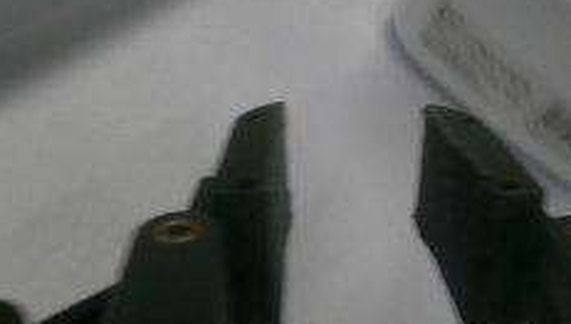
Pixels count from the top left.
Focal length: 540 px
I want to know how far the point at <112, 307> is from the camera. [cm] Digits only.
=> 6.4
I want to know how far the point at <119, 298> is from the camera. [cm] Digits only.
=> 6.5
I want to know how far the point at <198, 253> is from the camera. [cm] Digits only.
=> 7.3
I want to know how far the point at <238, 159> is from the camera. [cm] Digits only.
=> 9.1
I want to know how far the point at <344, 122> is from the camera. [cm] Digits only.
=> 16.4
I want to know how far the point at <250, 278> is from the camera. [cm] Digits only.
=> 8.2
